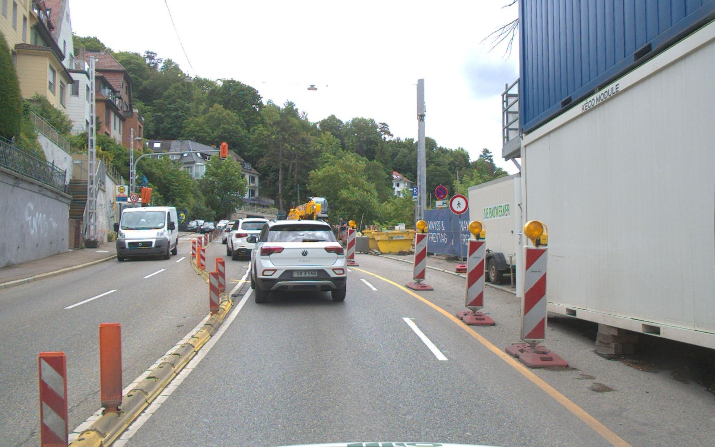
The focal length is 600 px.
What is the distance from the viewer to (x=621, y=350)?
7018mm

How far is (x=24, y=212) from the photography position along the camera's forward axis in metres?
20.8

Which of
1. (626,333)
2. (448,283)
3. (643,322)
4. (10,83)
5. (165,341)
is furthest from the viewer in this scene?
(10,83)

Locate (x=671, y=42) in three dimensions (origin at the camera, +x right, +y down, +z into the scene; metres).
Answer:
(3.09, -1.69, 6.02)

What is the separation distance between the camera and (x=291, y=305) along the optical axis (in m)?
11.3

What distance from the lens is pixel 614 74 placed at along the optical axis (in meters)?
6.98

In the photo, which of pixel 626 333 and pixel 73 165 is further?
pixel 73 165

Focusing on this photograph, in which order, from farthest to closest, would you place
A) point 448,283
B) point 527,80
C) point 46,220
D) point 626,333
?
1. point 46,220
2. point 448,283
3. point 527,80
4. point 626,333

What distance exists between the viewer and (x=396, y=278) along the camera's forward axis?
54.0 feet

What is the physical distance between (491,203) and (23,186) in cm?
1578

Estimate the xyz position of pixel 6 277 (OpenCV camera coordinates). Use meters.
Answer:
(-10.10, 1.55, 17.00)

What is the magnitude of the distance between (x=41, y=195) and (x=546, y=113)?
19.8 m

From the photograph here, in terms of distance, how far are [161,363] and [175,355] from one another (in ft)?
0.88

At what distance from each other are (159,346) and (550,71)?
6.79m

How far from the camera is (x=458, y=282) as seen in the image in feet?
51.8

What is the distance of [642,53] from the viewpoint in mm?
6605

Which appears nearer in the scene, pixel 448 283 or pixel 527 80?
pixel 527 80

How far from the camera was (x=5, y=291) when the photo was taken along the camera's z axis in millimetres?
14750

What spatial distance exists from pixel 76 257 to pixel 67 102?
30918 mm

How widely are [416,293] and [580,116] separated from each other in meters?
6.10

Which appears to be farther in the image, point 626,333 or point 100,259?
point 100,259

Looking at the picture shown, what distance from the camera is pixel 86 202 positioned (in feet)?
109

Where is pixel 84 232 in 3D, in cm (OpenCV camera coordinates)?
(-1391, 63, 3001)
